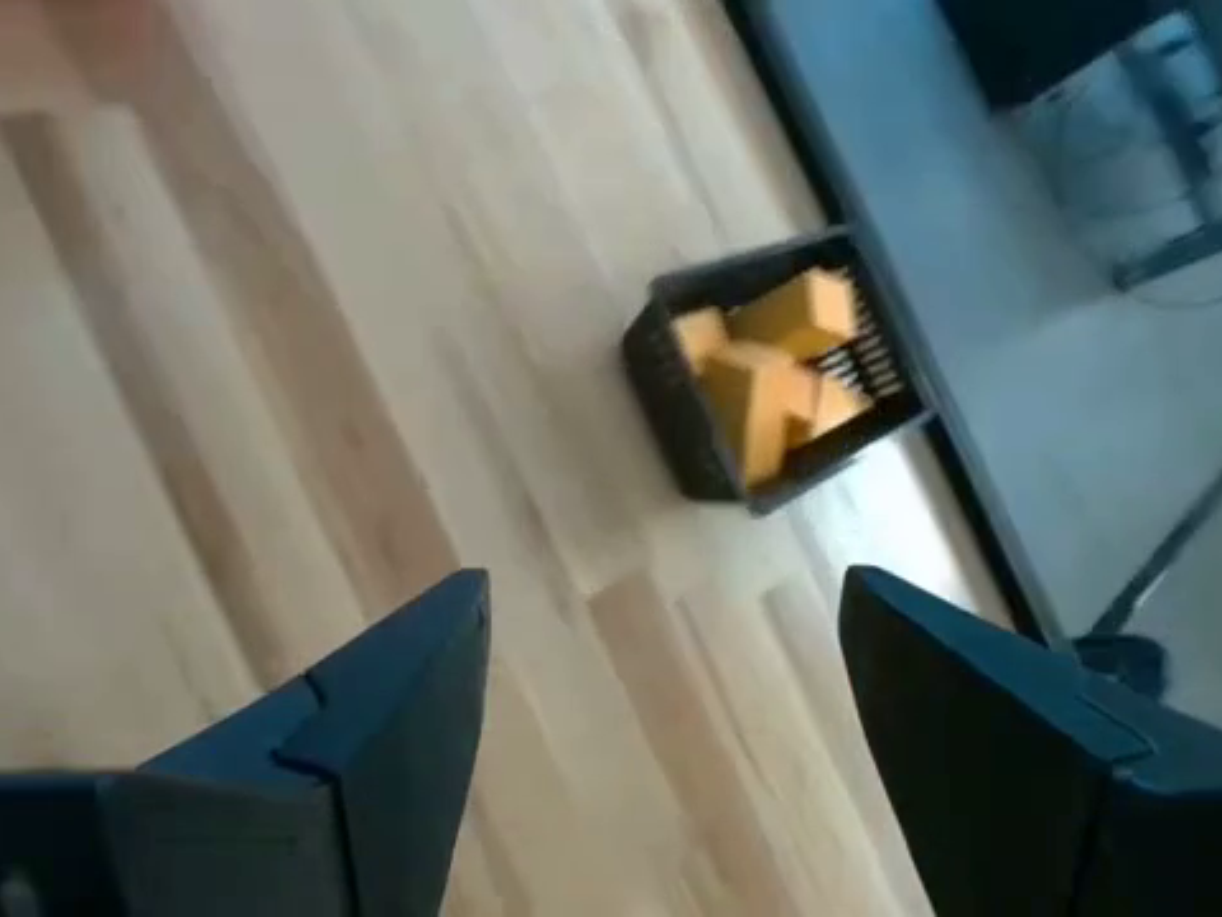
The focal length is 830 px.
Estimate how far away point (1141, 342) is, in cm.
285.2
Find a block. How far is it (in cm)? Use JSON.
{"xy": [800, 317], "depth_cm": 40.3}
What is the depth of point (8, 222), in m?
0.278
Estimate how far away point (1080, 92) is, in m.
2.982
